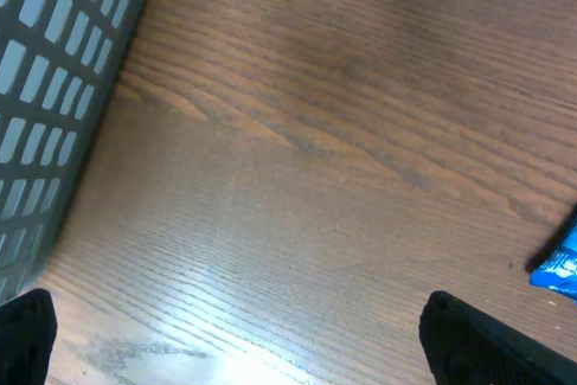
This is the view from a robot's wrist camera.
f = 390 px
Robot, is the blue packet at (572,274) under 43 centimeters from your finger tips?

Yep.

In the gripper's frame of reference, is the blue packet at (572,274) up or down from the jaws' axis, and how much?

10.5 centimeters down.

